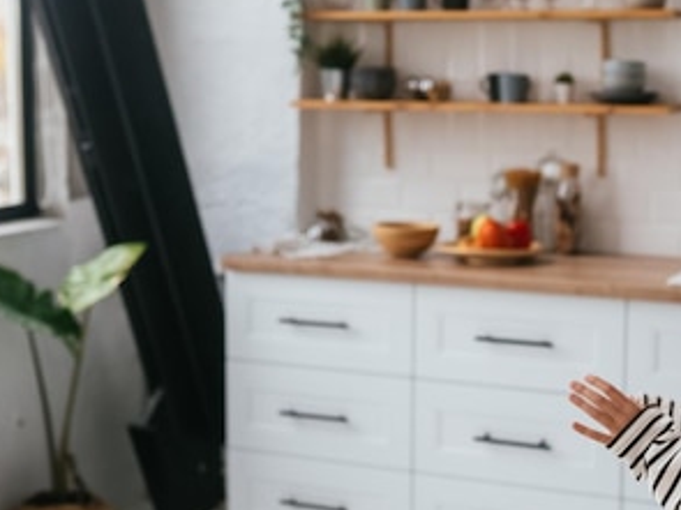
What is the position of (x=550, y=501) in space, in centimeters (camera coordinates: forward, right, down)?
(389, 58, 68)

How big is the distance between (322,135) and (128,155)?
0.74 m

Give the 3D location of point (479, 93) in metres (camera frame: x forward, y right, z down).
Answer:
(4.55, 0.45, -0.52)

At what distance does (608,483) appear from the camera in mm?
3801

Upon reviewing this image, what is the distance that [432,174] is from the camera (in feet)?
15.3

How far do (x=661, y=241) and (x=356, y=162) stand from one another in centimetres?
108

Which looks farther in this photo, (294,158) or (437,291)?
(294,158)

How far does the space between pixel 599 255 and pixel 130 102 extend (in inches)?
59.8

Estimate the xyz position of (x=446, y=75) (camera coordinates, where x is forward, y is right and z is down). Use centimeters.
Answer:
(459, 35, -59)

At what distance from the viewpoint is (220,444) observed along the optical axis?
4.69 m

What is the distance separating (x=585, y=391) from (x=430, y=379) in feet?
6.82

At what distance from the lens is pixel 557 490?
153 inches

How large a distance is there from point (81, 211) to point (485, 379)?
62.5 inches

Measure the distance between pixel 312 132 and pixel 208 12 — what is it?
54 centimetres

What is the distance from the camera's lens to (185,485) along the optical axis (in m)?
4.59

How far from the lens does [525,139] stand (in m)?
4.51

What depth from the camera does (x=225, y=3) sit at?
4.82 meters

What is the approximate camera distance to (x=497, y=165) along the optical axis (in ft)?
14.9

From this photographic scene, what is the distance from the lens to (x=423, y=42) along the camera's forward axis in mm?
4622

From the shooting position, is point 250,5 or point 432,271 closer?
point 432,271
